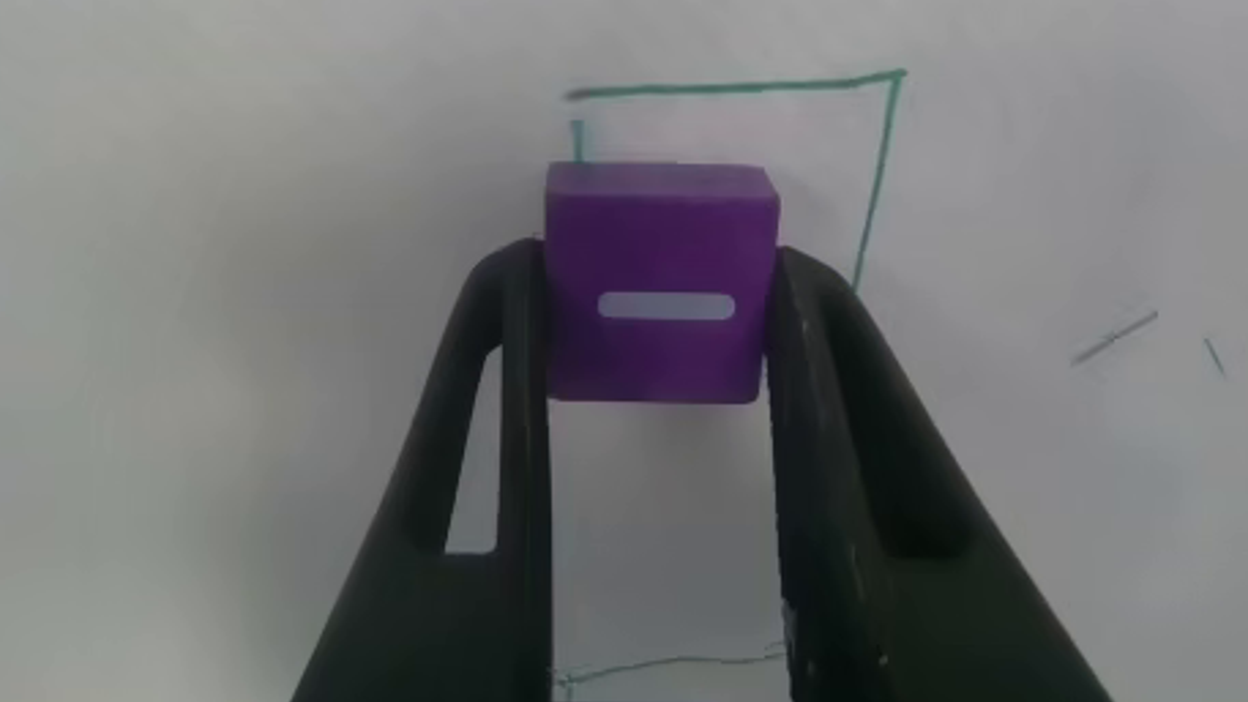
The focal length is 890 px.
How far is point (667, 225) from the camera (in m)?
0.115
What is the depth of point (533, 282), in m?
0.116
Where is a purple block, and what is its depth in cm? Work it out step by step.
Position in the image: (659, 225)
Opposite edges: (660, 165), (660, 400)
Span in pixels = 400 − 165 = 235 px
Actual span ≈ 3.2 cm
Distance = focal length × actual span / span in pixels = 890 × 3.2 / 235 = 12.1 cm
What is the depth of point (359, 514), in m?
0.155
